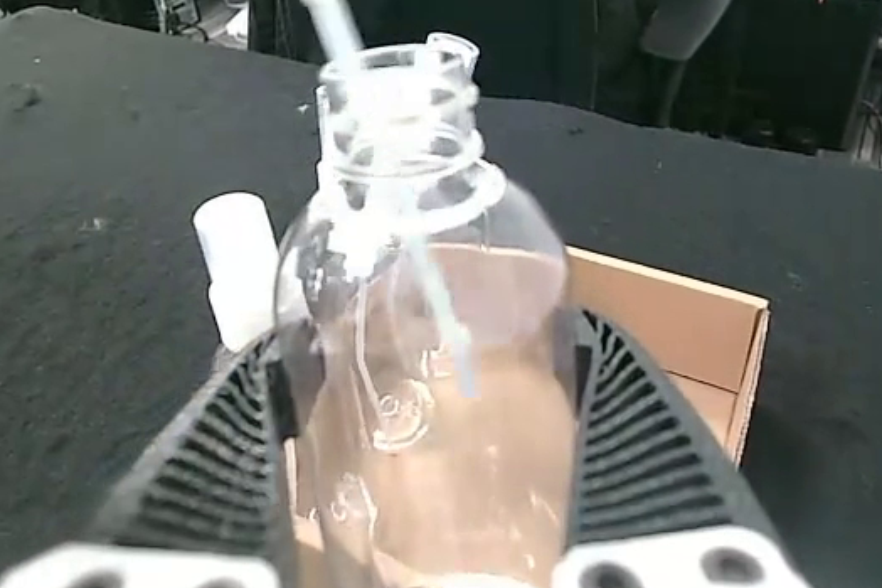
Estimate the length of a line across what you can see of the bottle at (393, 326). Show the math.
Real span ≈ 4.4 cm
Edge pixels: (276, 329), (568, 322)
Span in pixels = √((568 − 276)² + (329 − 322)²) = 292 px
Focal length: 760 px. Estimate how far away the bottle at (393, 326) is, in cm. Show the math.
Distance = focal length × real span / span in pixels = 760 × 4.4 / 292 = 11.5 cm
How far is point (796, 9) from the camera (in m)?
1.30
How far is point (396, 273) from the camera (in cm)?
10.8
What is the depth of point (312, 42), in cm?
69.1
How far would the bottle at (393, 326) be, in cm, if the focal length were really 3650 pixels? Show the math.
Distance = focal length × real span / span in pixels = 3650 × 4.4 / 292 = 55.0 cm
